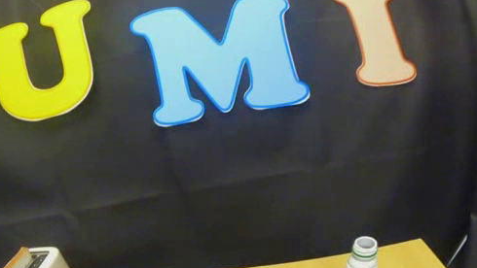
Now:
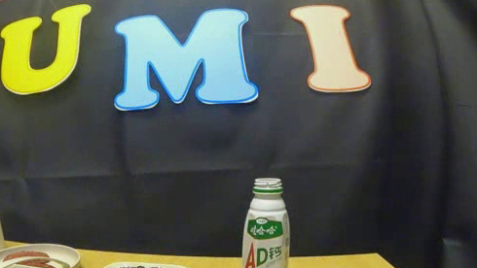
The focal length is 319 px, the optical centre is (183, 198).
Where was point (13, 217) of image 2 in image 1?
[73, 254]
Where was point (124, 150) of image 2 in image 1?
[173, 167]
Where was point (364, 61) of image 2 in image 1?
[409, 49]
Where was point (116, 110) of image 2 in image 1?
[156, 126]
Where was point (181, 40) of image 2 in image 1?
[217, 37]
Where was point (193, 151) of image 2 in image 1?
[250, 162]
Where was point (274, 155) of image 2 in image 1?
[328, 155]
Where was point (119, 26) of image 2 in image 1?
[135, 24]
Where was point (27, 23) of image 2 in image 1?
[10, 33]
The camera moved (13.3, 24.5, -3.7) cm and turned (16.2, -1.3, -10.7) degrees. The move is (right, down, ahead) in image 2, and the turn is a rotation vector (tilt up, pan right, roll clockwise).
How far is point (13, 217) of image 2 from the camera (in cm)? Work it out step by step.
In image 1: (73, 254)
Lens distortion: too large to triangulate
Depth by eye ≈ 76.4 cm
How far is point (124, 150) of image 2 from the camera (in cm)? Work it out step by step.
In image 1: (173, 167)
Lens distortion: too large to triangulate
Depth by eye ≈ 70.9 cm
